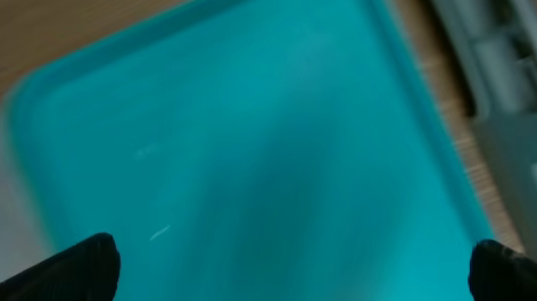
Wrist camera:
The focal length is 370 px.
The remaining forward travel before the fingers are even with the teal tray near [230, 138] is 18.3 cm.
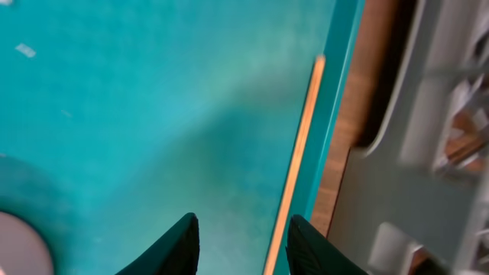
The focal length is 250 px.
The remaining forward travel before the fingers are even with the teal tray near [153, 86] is 11.0 cm.
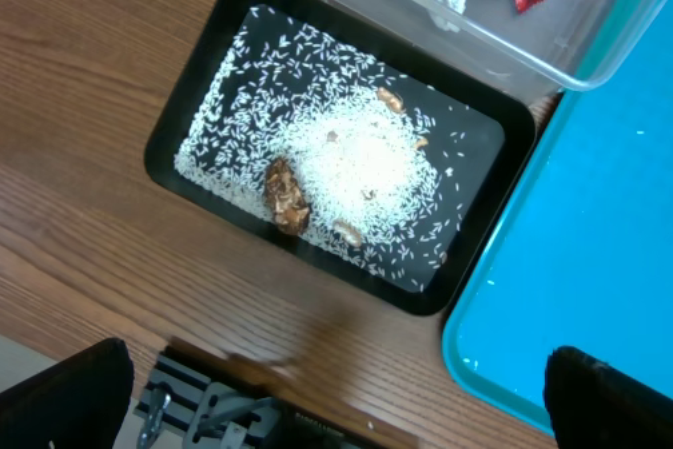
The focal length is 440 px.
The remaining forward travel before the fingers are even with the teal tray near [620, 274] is 23.8 cm.
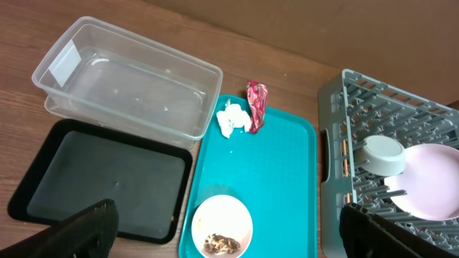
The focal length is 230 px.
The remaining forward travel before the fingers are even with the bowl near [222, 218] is 28.0 cm.
